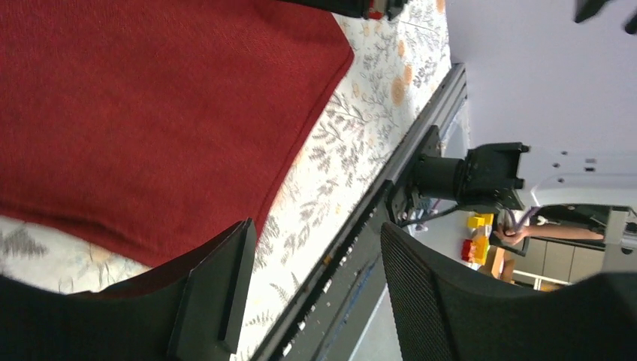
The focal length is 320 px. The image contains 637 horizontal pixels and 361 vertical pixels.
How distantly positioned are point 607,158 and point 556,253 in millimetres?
4750

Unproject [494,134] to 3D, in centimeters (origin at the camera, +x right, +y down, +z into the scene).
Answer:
(39.5, -11.3, 72.6)

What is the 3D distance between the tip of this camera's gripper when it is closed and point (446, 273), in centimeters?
7.5

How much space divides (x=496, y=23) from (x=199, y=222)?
63.6 centimetres

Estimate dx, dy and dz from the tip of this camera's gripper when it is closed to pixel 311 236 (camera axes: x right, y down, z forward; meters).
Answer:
(-0.006, 0.032, 0.164)

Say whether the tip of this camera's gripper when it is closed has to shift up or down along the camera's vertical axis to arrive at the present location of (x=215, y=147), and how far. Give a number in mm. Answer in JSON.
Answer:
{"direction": "up", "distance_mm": 42}

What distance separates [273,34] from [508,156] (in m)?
0.320

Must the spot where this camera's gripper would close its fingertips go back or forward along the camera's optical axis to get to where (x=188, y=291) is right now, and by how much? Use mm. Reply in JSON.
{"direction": "back", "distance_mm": 75}

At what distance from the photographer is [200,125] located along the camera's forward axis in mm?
201

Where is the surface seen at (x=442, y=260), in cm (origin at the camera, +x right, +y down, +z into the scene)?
(3.6, 2.2, 9.4)

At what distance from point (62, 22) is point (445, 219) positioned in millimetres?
656

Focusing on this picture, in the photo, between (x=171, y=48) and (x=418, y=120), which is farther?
(x=418, y=120)

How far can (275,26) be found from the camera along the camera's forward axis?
0.770 feet

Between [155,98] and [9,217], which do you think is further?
[155,98]

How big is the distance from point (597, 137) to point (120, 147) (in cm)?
78.9

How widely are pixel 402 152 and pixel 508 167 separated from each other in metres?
0.134

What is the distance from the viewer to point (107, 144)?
160 millimetres

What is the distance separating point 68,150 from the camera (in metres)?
0.147

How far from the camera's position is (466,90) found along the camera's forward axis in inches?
27.07

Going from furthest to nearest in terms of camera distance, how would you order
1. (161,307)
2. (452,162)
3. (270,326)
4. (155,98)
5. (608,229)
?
1. (608,229)
2. (452,162)
3. (270,326)
4. (155,98)
5. (161,307)

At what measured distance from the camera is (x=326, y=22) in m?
0.278

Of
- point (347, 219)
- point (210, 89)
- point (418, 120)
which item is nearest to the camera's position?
point (210, 89)

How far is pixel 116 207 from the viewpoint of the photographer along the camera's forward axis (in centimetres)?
16.6

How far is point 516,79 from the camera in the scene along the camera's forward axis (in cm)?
63.1

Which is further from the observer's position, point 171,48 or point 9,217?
point 171,48

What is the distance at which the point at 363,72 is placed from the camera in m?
0.360

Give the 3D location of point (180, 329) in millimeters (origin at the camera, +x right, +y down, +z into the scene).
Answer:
(-31, 32, 70)
